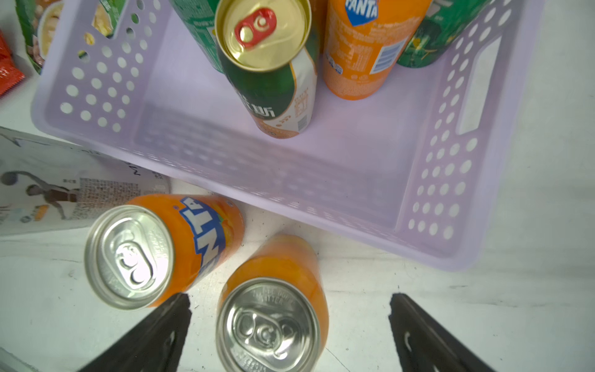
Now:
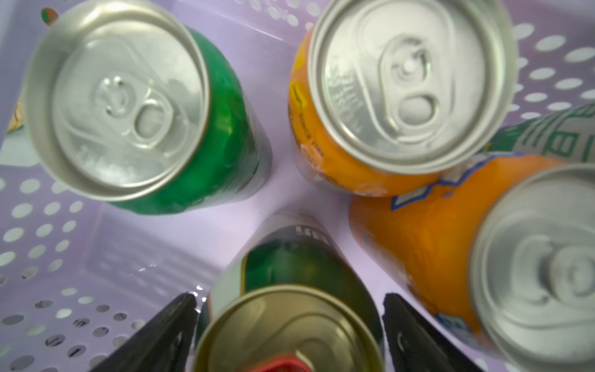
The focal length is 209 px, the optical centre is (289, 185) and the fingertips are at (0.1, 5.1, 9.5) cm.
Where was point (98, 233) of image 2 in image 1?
[142, 116]
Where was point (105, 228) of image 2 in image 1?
[147, 112]
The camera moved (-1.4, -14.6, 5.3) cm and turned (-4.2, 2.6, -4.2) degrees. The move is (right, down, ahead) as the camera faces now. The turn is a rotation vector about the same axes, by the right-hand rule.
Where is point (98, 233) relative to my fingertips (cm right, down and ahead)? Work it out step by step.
Match in image 1: (142, 116)
Lens distortion: small
Without the rotation = (142, 116) rotated by (4.2, -2.6, 4.2) degrees = (129, 84)
Parallax in y = 84 - 233 = -149 px
Pixels from centre = 84 - 185 = -101 px
Depth = (focal length * move down - pixels from centre * move ahead) / parallax = (209 * (-14.6) - (-101) * 5.3) / (-149) = (-3051.4 - (-535.3)) / (-149) = -2516.1 / (-149) = 16.9 cm
Right of the camera ≈ -15.6 cm
Down from the camera ≈ 3.6 cm
Offset = (right, down, depth) - fingertips = (-15.6, 3.6, 16.9) - (0.1, 5.1, 9.5) = (-15.7, -1.5, 7.4) cm
Between the fingers? no
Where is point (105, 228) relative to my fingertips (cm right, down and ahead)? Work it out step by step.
Match in image 1: (147, 112)
Lens distortion: small
Without the rotation = (147, 112) rotated by (4.2, -2.6, 4.2) degrees = (135, 80)
Parallax in y = 80 - 228 = -148 px
Pixels from centre = 80 - 185 = -105 px
Depth = (focal length * move down - pixels from centre * move ahead) / parallax = (209 * (-14.6) - (-105) * 5.3) / (-148) = (-3051.4 - (-556.5)) / (-148) = -2494.9 / (-148) = 16.9 cm
Right of the camera ≈ -15.0 cm
Down from the camera ≈ 3.2 cm
Offset = (right, down, depth) - fingertips = (-15.0, 3.2, 16.9) - (0.1, 5.1, 9.5) = (-15.1, -1.9, 7.4) cm
Between the fingers? no
